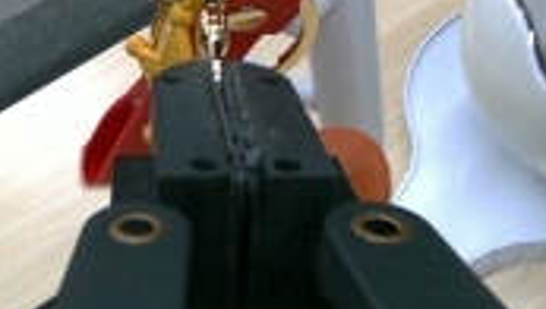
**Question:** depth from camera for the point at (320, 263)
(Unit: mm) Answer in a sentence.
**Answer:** The point at (320, 263) sits 81 millimeters from the camera.

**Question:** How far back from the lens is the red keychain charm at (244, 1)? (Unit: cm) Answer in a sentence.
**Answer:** In this image, the depth of the red keychain charm at (244, 1) is roughly 14.8 centimeters.

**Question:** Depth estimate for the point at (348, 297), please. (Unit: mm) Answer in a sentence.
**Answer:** The point at (348, 297) lies at roughly 71 millimeters from the camera.

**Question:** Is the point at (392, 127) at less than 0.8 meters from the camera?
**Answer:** yes

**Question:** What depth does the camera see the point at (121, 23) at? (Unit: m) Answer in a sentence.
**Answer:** Measured from the camera, the point at (121, 23) is 1.528 meters away.

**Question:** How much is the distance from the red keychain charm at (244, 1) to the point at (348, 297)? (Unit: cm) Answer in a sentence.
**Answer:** The Euclidean distance from the red keychain charm at (244, 1) to the point at (348, 297) measures 9.2 centimeters.

